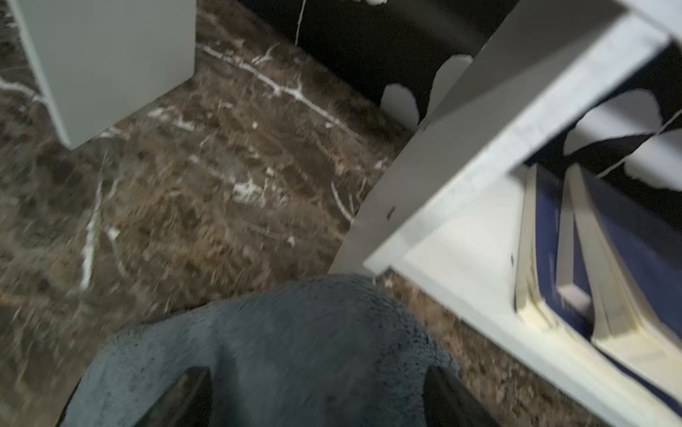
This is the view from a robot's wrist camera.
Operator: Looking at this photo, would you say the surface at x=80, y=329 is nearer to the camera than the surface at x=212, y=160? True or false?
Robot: true
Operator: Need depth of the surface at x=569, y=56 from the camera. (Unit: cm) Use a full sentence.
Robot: Relative to the camera, the surface at x=569, y=56 sits at a depth of 8.7 cm.
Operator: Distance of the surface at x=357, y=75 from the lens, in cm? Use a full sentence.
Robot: In this image, the depth of the surface at x=357, y=75 is roughly 46.0 cm.
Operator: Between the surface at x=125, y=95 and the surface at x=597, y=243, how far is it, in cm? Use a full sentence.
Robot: The surface at x=125, y=95 lies at a distance from the surface at x=597, y=243 of about 35.2 cm.
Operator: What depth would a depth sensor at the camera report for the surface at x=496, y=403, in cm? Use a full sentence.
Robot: The camera sees the surface at x=496, y=403 at a depth of 29.0 cm.
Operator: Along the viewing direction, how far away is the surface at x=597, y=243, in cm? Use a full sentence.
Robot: The surface at x=597, y=243 has a depth from the camera of 19.4 cm.
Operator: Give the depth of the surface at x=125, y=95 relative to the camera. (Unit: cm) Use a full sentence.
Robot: Relative to the camera, the surface at x=125, y=95 sits at a depth of 24.8 cm.
